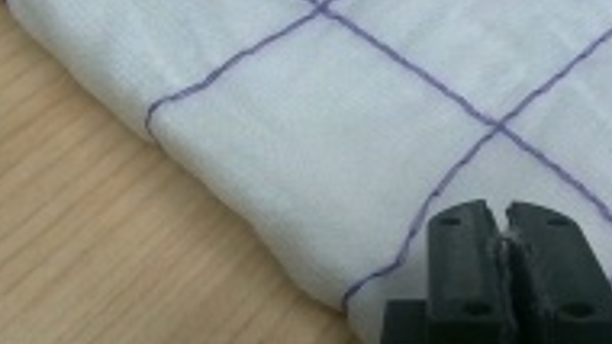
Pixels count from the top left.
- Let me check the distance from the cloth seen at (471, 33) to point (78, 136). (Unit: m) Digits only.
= 0.078
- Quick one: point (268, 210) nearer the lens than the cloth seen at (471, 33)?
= yes
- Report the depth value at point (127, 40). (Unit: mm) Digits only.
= 146
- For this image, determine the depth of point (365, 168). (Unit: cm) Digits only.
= 12.7
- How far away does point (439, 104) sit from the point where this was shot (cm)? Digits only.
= 13.4
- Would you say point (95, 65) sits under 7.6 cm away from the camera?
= no
